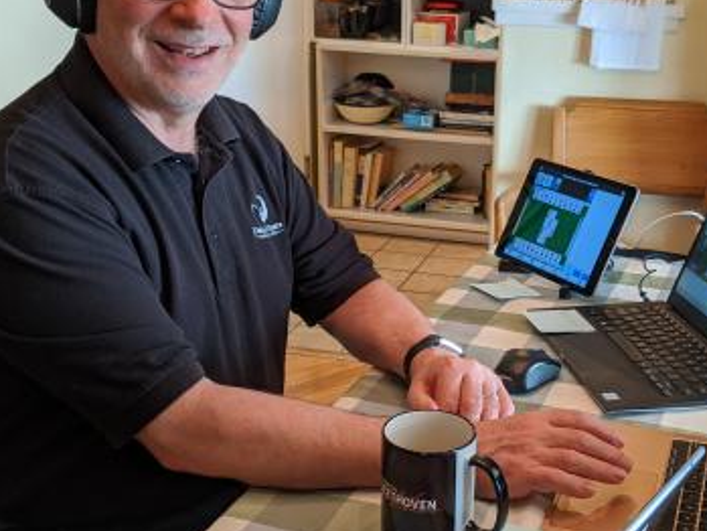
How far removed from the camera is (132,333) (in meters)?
1.02

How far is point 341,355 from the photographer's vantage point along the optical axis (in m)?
3.08

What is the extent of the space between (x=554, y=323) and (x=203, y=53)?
63cm

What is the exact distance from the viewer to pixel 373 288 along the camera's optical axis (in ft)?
4.75

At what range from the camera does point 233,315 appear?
50.5 inches

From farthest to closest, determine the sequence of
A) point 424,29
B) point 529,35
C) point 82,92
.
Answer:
1. point 424,29
2. point 529,35
3. point 82,92

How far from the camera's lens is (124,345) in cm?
102

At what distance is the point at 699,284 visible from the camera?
144 cm

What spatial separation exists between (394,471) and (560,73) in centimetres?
223

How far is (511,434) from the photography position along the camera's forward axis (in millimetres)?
1023

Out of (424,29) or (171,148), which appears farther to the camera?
(424,29)

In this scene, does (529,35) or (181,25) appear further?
(529,35)

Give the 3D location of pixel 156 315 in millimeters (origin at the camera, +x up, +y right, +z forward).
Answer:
(-52, -203, 1055)

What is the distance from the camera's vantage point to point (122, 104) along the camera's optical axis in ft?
3.91

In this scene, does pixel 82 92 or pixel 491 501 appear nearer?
pixel 491 501

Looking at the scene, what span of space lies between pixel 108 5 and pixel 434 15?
301 centimetres

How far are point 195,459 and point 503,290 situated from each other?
2.29ft

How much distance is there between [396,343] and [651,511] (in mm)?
641

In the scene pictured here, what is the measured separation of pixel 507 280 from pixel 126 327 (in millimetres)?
789

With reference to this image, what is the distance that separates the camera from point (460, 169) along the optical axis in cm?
433

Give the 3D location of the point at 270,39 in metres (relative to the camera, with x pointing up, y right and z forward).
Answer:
(0.87, -0.31, 3.83)

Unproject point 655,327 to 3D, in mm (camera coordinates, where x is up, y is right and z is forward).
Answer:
(-93, 451, 1436)

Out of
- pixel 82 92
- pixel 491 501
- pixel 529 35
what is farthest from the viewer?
pixel 529 35
